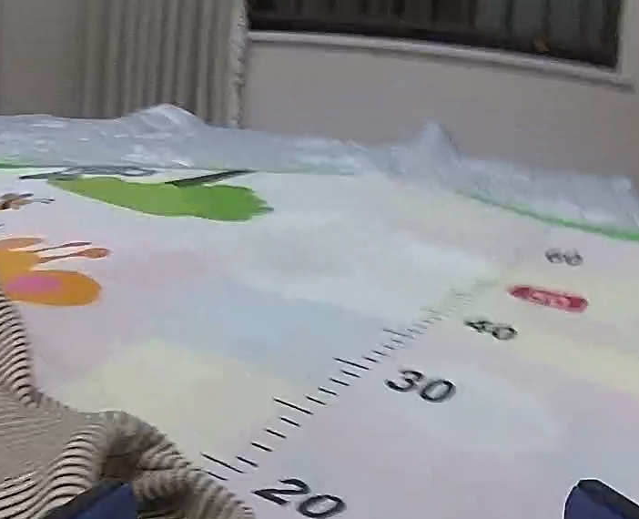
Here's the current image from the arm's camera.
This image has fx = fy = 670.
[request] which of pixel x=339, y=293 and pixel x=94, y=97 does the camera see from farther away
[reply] pixel x=94, y=97
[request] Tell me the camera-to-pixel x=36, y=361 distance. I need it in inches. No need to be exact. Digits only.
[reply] 12
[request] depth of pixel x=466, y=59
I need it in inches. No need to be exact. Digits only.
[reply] 81
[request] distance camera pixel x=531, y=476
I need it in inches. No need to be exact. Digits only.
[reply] 10
